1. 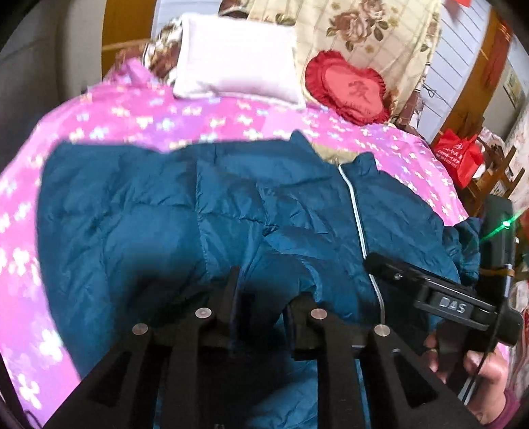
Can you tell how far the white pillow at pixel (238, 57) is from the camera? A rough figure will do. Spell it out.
Nineteen inches.
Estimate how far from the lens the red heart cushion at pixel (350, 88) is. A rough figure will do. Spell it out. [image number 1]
Twenty-eight inches.
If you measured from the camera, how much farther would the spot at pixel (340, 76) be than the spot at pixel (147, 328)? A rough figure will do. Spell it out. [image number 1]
Twenty-six inches.
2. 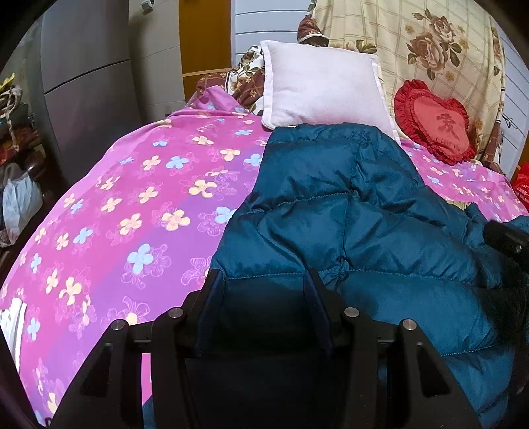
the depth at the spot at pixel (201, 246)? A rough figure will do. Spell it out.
Nine inches.
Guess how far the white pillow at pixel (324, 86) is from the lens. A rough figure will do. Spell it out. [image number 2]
Eighteen inches.
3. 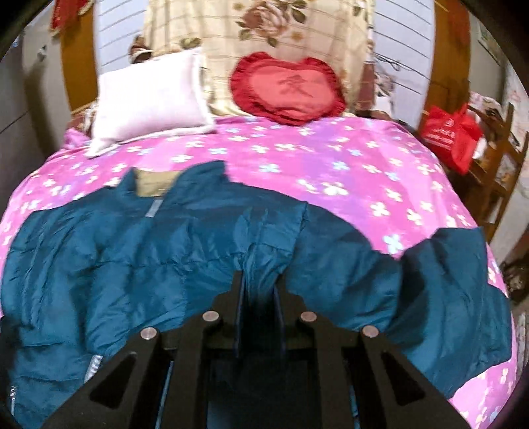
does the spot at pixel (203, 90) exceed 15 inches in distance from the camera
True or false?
True.
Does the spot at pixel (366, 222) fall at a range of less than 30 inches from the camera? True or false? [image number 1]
True.
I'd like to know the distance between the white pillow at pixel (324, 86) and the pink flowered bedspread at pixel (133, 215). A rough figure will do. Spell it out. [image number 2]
Twenty-one inches.
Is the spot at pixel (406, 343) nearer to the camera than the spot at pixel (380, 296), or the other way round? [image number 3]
The spot at pixel (406, 343).
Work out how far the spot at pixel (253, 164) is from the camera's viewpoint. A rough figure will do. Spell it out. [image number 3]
Fifteen inches.
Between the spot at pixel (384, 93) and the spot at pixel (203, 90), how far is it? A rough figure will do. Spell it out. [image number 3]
Thirty-two inches.
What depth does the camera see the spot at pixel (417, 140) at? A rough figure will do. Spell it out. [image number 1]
Thirty-one inches.
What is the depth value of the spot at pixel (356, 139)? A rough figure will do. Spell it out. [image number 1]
Twenty-one inches.
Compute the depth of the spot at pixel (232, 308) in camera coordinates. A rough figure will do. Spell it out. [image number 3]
Three inches.
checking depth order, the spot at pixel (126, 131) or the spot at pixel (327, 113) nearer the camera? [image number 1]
The spot at pixel (126, 131).
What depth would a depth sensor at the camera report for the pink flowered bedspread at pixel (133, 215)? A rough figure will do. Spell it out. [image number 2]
Ten inches.
